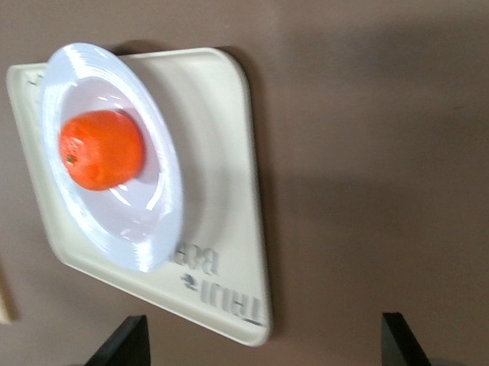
Q1. What's the distance from the claw tips to the plate at <145, 236>, in metres? Return JSON.
A1. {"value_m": 0.272}

Q2. How far does the orange at <101, 149> sit from the gripper fingertips, in metres? Return JSON.
A2. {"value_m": 0.254}

